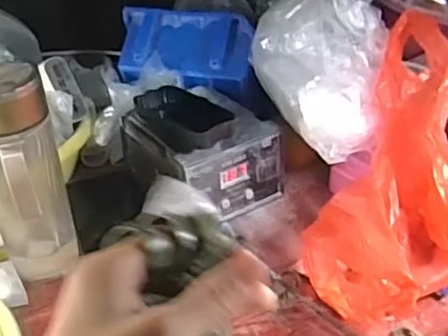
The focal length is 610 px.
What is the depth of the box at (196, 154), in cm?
62.4
